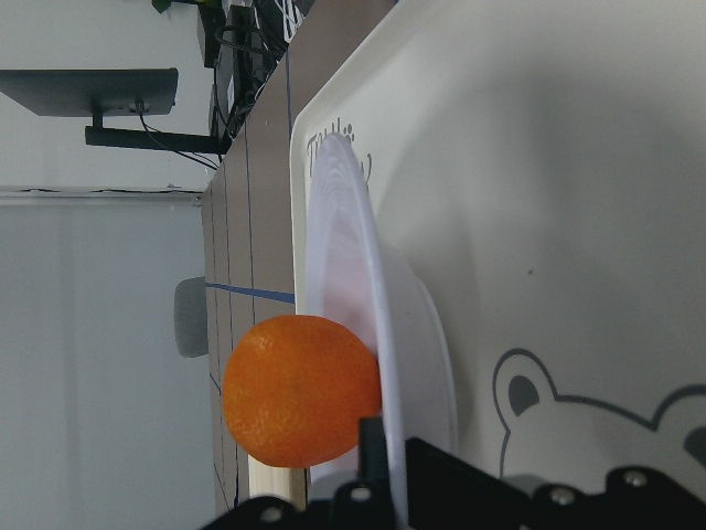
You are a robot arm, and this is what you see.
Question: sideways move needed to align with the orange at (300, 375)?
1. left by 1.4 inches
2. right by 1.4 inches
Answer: 1. left by 1.4 inches

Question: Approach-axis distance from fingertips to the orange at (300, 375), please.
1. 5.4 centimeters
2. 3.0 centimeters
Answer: 1. 5.4 centimeters

